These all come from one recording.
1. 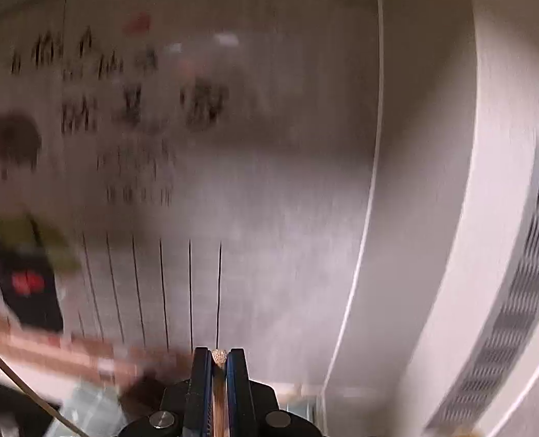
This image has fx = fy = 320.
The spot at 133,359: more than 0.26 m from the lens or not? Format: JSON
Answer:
{"answer": true}
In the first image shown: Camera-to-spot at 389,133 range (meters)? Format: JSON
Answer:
{"answer_m": 0.326}
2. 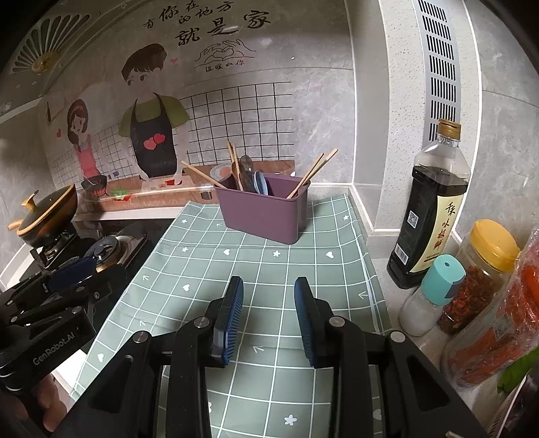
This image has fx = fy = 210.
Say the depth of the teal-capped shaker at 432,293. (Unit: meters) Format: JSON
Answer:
{"answer_m": 0.176}
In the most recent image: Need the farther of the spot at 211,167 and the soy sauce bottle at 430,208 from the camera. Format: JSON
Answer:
{"answer": "spot at 211,167"}
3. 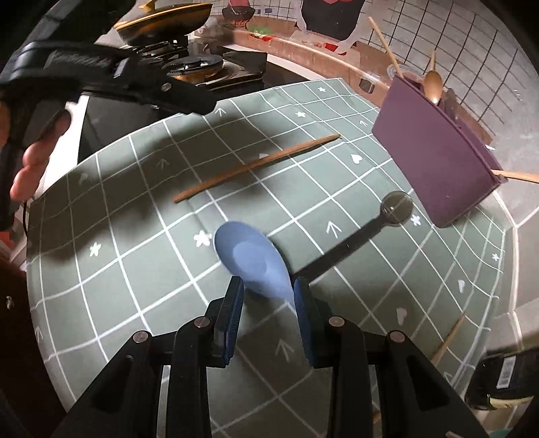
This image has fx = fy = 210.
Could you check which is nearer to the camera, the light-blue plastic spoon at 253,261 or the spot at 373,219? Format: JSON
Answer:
{"answer": "light-blue plastic spoon at 253,261"}
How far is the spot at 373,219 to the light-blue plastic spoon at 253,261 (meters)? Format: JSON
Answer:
{"answer_m": 0.121}
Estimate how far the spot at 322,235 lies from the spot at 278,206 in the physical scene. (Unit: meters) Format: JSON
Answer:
{"answer_m": 0.045}
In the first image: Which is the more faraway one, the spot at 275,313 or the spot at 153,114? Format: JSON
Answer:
{"answer": "spot at 275,313"}
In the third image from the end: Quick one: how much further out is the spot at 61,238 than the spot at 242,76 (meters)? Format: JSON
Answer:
{"answer_m": 0.061}
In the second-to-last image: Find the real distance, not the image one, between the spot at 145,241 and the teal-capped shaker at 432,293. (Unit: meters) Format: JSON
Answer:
{"answer_m": 0.570}
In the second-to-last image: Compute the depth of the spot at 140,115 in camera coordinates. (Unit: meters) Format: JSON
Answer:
{"answer_m": 0.442}
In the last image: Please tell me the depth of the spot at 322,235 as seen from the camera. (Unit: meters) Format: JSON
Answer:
{"answer_m": 0.166}
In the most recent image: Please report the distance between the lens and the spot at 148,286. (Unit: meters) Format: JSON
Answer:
{"answer_m": 0.130}
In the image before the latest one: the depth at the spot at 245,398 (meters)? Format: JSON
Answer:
{"answer_m": 0.183}
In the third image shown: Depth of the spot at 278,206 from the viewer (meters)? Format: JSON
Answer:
{"answer_m": 0.176}
